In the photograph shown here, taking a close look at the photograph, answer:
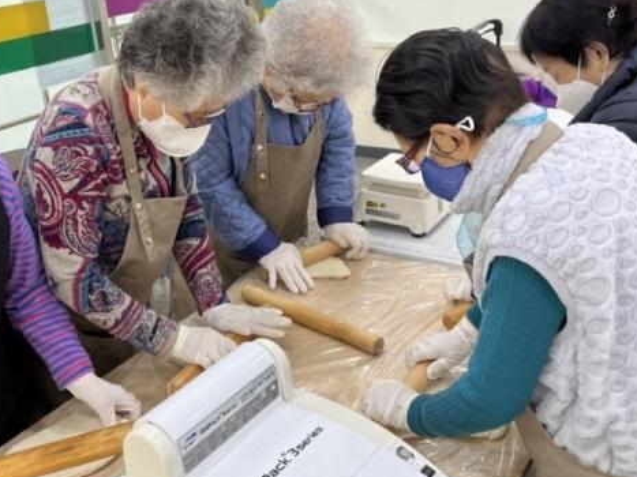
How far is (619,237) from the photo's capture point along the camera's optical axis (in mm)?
893

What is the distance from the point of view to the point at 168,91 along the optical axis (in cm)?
126

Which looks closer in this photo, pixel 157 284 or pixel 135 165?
pixel 135 165

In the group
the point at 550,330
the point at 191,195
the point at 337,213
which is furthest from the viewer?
the point at 337,213

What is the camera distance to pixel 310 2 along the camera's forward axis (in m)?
1.73

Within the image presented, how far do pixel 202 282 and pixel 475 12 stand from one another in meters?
3.34

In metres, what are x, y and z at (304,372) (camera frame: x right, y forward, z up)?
(-0.03, 1.43, -0.27)

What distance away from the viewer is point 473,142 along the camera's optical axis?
1.02m

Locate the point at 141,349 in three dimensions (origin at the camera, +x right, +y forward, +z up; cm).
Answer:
(-37, 149, -23)

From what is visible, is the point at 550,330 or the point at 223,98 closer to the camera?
the point at 550,330

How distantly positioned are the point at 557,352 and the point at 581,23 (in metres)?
0.92

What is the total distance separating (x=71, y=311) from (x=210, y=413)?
2.47 feet

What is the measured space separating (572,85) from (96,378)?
1.24 m

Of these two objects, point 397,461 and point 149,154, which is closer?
point 397,461

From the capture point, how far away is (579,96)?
1757 mm

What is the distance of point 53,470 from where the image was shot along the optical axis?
1.10m

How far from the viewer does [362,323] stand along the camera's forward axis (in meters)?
1.59

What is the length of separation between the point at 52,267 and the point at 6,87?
2.29 metres

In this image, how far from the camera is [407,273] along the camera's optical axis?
1.82 metres

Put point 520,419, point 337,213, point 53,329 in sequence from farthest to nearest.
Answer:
point 337,213
point 53,329
point 520,419

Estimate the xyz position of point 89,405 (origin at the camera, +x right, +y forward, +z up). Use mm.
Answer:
(-421, 1301, -307)

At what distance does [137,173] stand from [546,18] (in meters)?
0.97

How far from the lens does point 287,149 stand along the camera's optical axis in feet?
6.28
